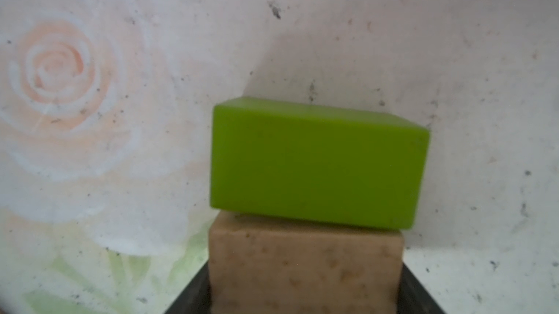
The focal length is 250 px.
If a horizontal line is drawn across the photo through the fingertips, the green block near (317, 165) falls above it.
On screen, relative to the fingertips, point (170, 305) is lower.
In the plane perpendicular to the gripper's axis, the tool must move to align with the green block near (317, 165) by 0.2 in right and 1.8 in up.
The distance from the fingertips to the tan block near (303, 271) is 0.9 in.
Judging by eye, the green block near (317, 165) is 2.8 in from the camera.
